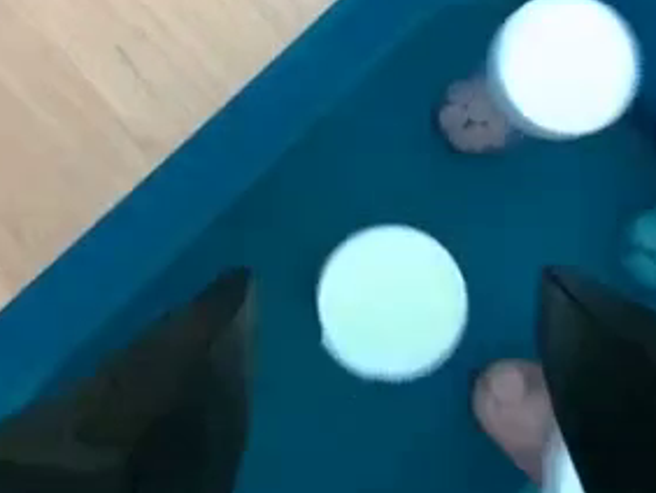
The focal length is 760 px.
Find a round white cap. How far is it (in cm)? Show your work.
Location: (394, 298)
Edges: (391, 226), (391, 380)
Span in the image = 380 - 226 = 154 px
Physical span ≈ 2.6 cm
Depth = focal length × physical span / span in the image = 760 × 2.6 / 154 = 12.8 cm
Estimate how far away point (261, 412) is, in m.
0.19
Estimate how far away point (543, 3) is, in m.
0.14
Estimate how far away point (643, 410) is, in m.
0.08
